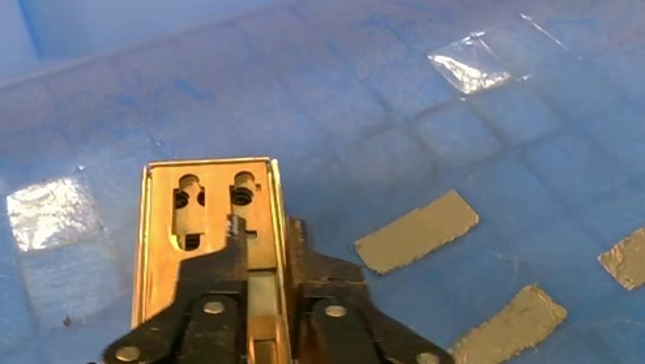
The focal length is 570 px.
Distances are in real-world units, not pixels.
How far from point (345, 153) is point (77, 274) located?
0.110m

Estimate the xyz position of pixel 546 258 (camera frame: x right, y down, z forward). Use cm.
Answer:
(7.4, 2.6, 20.1)

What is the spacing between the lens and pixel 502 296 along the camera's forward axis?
0.624ft

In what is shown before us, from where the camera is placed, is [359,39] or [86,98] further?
[359,39]

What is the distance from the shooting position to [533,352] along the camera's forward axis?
17.8cm

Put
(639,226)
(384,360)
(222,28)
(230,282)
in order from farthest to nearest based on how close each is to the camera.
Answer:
(222,28) > (639,226) > (230,282) > (384,360)

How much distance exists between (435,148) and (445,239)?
4.4 cm

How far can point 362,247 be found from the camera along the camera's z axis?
0.198 meters

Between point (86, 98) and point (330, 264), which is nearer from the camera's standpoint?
point (330, 264)

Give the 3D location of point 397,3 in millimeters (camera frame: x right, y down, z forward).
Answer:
(35, -86, 293)

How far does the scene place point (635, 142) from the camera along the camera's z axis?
0.793 ft

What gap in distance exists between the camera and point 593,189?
0.734ft

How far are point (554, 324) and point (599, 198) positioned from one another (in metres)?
0.059

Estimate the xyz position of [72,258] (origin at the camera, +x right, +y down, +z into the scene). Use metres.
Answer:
(-0.086, 0.026, 0.184)

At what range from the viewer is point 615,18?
29.6cm

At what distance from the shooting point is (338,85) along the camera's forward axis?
0.824 feet

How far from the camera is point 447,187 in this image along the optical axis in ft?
0.719

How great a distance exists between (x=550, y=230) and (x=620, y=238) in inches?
0.91

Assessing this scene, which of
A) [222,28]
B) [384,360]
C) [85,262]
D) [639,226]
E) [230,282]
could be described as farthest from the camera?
[222,28]

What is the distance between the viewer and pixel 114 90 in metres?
0.239

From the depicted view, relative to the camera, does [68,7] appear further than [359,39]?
No

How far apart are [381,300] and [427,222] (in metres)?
0.037
